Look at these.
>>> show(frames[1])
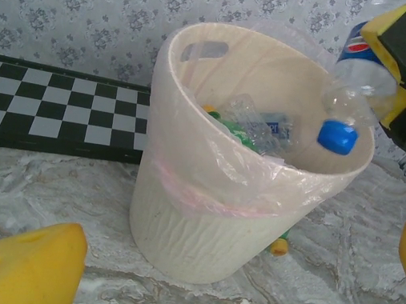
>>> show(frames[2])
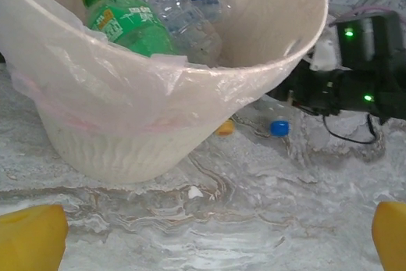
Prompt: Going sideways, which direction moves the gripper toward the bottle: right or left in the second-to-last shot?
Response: right

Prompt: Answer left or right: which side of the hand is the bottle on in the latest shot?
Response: left

